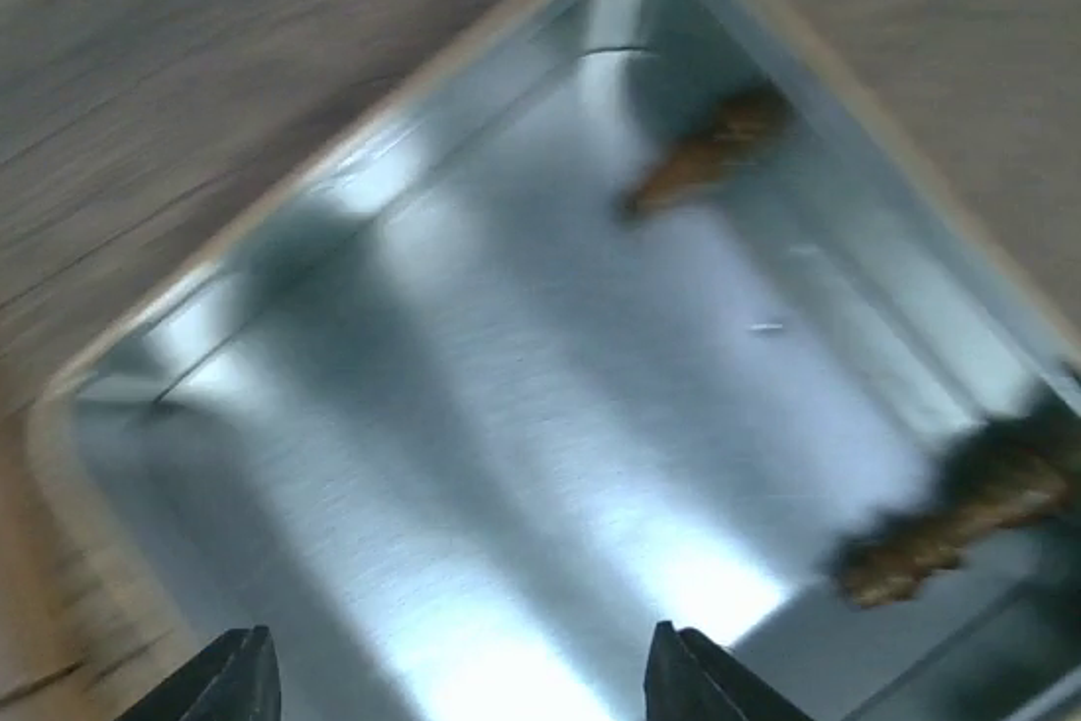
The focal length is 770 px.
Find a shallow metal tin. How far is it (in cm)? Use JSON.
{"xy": [458, 429], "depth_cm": 21.5}
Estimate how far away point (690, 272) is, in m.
0.21
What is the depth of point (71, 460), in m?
0.23
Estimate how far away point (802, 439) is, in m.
0.20
